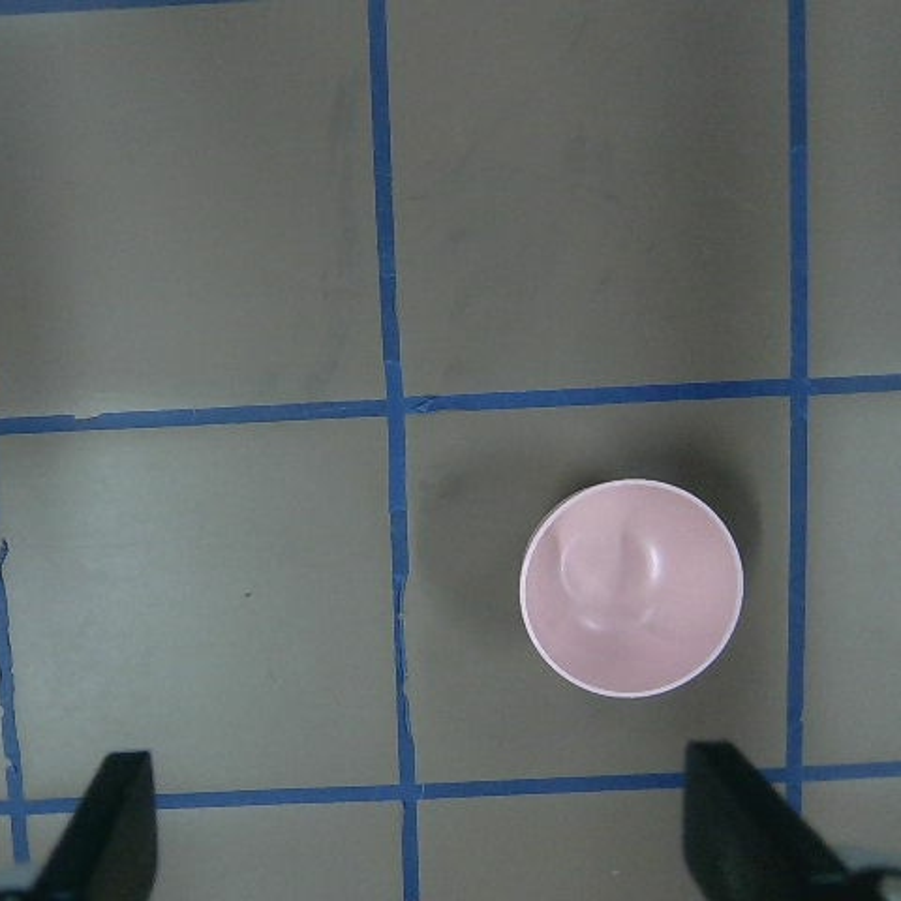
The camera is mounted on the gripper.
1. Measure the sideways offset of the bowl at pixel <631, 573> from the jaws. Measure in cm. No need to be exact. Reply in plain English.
To be in line with the bowl at pixel <631, 573>, the fingertips should slide 15 cm to the right.
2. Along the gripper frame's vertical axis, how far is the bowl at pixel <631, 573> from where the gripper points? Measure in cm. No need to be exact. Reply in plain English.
In the gripper's frame, the vertical correction needed to align with the bowl at pixel <631, 573> is 5 cm down.
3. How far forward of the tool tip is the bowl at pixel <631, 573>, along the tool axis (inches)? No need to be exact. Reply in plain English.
Depth-wise, along the approach, the bowl at pixel <631, 573> lies in front of the fingers by 14 in.
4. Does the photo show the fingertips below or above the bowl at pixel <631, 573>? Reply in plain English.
The fingertips appear below the bowl at pixel <631, 573> in the photo.
